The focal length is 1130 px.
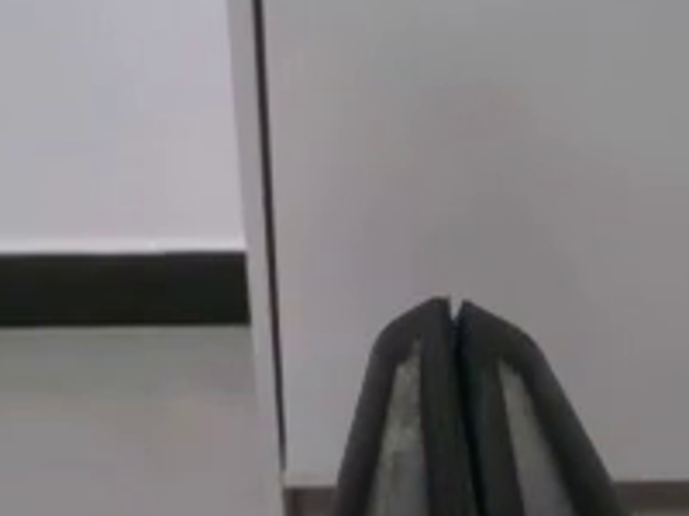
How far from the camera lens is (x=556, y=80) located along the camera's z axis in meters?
0.383

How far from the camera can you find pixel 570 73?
38.2cm

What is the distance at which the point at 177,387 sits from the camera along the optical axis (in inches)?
27.37

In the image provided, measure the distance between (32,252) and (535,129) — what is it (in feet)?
1.293

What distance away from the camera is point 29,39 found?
0.613 meters

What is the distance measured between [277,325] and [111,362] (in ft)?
0.926

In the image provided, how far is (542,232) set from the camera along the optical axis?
0.425m

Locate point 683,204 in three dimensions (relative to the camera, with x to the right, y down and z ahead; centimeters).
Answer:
(12.6, -1.9, 42.1)

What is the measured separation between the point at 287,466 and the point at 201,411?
18.8 cm

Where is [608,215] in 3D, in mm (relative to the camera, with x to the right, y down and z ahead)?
(98, -15, 422)

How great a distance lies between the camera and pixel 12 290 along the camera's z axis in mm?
699

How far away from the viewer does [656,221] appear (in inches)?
16.72

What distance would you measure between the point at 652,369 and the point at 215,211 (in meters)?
0.302

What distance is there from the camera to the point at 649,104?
0.391 meters

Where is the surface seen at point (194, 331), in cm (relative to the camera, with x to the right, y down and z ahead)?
(-9.6, 4.9, 71.9)

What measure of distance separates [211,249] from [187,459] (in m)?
0.130

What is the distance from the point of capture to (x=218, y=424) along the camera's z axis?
677 mm
